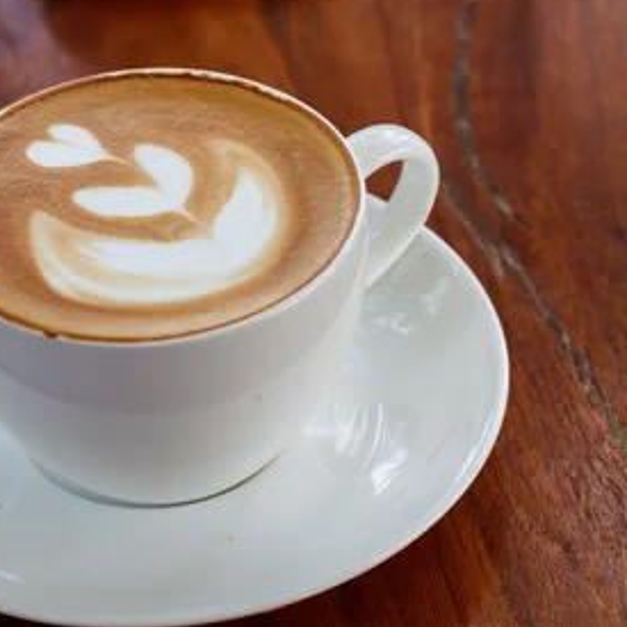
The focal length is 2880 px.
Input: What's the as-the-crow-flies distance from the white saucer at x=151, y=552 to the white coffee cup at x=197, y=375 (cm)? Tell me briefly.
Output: About 4.6 centimeters apart.
